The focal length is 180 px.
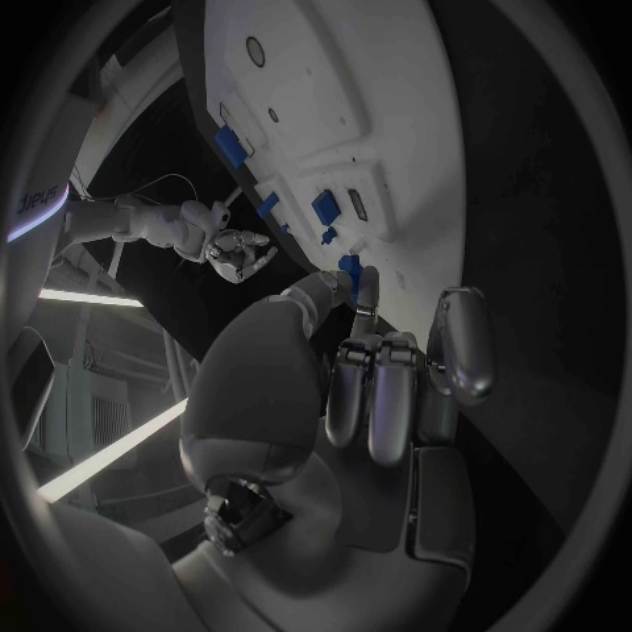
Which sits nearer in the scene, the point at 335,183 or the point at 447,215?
the point at 447,215

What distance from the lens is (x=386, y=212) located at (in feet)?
0.365

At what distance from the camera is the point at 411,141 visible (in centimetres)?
6.5

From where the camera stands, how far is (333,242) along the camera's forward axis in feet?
0.837

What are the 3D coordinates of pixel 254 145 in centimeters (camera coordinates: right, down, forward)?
(-7.7, -16.7, 16.9)

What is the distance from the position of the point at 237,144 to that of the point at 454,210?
0.306 m

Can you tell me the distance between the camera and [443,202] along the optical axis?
7.4cm

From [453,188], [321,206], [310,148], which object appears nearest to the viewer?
[453,188]

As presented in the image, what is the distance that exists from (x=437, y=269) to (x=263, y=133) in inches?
8.67

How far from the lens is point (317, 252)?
35.8 cm

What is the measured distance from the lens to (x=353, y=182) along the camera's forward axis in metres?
0.112

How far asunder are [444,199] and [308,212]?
20.5 centimetres

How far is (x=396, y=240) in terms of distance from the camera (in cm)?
13.2

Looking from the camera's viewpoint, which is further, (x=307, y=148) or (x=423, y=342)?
(x=423, y=342)

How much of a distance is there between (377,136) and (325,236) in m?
0.144

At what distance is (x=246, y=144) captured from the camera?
0.171 m

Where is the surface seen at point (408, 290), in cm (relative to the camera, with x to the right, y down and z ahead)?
(9.0, -2.3, 16.6)

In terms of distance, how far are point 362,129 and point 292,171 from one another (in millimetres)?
142

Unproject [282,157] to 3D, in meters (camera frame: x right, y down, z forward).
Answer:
(-0.044, -0.157, 0.181)

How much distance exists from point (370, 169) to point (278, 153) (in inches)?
5.90

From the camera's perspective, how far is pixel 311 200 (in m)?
0.191

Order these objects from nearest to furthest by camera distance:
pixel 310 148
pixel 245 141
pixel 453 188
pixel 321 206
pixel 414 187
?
pixel 453 188 < pixel 414 187 < pixel 310 148 < pixel 321 206 < pixel 245 141
